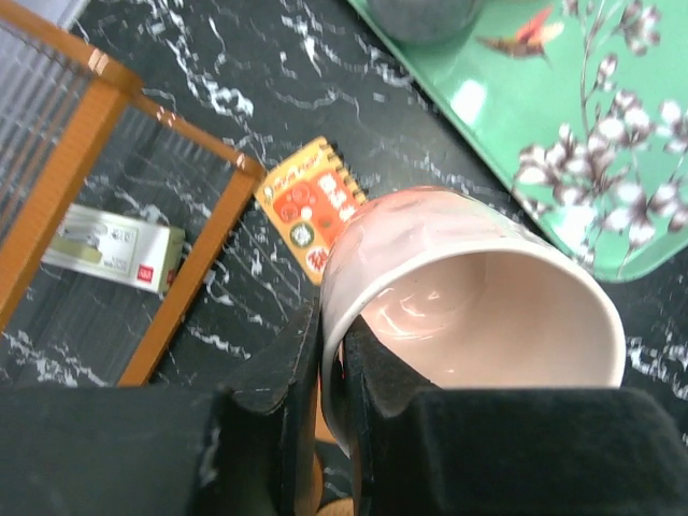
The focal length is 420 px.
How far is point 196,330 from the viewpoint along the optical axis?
1.264 ft

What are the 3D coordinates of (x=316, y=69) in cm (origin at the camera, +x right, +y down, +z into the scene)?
(-1.8, -17.2, 37.7)

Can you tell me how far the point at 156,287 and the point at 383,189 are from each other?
20.9cm

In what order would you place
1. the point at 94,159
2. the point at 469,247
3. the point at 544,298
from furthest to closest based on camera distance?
the point at 94,159 → the point at 544,298 → the point at 469,247

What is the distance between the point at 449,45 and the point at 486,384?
31.0 cm

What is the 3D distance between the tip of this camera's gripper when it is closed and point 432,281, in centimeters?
6.3

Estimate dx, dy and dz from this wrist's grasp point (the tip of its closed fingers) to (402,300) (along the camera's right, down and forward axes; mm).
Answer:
(32, -1, 44)

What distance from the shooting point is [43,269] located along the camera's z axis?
0.400 meters

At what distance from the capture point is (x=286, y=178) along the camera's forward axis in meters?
0.367

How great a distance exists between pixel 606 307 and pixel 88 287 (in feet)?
1.373

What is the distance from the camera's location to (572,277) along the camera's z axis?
0.358 feet

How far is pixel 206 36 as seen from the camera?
1.273ft

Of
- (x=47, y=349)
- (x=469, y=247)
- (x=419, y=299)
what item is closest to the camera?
(x=469, y=247)

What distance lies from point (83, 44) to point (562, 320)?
0.824 feet

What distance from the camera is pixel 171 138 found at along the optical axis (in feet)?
1.276

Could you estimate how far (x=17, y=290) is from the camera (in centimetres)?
23.4

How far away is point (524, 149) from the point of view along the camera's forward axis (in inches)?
13.88

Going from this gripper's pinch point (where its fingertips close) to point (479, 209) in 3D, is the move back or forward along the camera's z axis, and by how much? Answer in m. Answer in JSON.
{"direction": "back", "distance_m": 0.022}

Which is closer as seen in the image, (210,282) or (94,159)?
(94,159)

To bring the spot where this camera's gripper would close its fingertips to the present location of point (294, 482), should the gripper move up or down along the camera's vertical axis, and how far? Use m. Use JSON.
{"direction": "down", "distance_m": 0.022}

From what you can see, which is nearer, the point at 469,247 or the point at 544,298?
the point at 469,247

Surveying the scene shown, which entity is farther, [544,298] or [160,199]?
[160,199]

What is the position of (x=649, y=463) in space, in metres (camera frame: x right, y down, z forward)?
(0.023, 0.015, 0.030)

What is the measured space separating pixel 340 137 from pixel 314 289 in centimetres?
13.7

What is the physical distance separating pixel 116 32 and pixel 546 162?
0.411m

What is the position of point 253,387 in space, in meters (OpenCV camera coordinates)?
(-0.015, 0.023, 0.076)

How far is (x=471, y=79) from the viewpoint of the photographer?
0.358 metres
